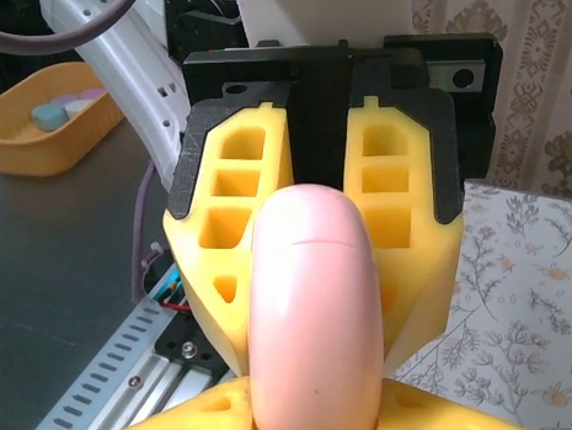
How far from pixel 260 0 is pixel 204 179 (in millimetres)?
66

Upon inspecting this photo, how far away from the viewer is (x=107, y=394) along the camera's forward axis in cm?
40.1

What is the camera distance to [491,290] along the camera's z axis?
45.1cm

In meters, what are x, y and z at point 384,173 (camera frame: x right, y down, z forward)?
(0.023, -0.010, 0.110)

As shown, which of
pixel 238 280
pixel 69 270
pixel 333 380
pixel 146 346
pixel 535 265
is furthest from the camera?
pixel 69 270

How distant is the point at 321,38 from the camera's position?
0.152 meters

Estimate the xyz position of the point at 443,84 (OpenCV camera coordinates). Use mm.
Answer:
(48, -39, 144)

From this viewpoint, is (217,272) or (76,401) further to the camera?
(76,401)

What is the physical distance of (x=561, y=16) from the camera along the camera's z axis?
507 millimetres

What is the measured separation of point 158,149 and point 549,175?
0.506 meters

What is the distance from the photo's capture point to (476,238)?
0.508 metres

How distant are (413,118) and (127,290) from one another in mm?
436

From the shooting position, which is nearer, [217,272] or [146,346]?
[217,272]

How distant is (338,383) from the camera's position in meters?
0.066

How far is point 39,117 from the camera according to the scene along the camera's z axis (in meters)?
0.735

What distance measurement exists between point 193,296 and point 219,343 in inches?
0.46

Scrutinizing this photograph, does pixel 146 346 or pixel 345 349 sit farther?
pixel 146 346

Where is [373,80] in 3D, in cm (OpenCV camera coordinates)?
(2.3, -3.5, 12.6)

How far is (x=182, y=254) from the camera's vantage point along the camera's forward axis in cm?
10.5

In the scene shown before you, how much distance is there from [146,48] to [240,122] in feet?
0.920

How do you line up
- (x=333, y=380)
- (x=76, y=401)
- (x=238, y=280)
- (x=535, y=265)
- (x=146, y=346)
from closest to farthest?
(x=333, y=380)
(x=238, y=280)
(x=76, y=401)
(x=146, y=346)
(x=535, y=265)

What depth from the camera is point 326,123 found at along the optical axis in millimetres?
148

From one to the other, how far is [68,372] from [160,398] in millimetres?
92
